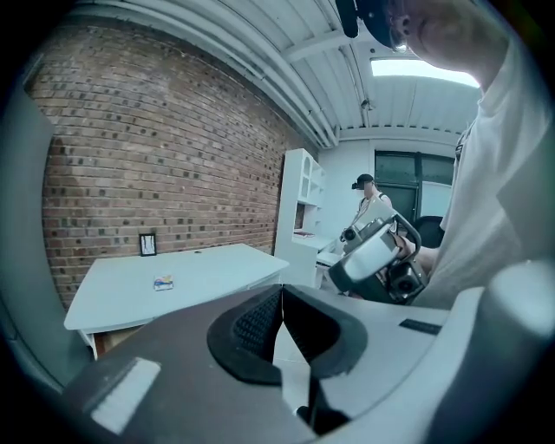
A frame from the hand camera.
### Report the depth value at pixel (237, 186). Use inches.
Approximately 49 inches.

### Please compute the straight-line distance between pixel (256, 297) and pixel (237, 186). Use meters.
1.28 meters or so.

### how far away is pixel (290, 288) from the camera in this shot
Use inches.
4 inches.

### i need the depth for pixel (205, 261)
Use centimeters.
I'd say 81 centimeters.

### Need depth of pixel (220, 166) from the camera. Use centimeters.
Estimated at 106 centimeters.

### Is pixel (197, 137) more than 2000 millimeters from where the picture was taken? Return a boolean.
false

